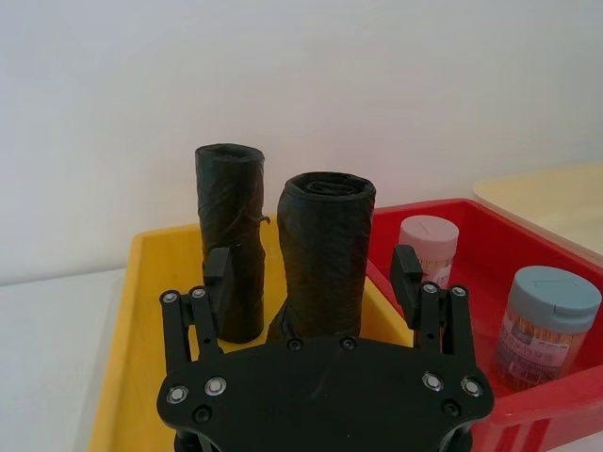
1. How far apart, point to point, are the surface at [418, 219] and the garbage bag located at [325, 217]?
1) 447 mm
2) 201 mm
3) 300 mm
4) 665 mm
2) 201 mm
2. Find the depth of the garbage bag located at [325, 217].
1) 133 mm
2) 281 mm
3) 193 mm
3) 193 mm
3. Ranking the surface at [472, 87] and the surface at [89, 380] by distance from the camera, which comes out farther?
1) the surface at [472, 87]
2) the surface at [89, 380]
1) the surface at [472, 87]
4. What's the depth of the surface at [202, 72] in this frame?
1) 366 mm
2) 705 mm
1) 366 mm
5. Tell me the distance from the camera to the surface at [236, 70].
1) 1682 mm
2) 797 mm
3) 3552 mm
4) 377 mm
4) 377 mm
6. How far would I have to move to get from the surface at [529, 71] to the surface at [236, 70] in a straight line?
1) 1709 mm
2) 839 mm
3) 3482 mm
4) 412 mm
4) 412 mm
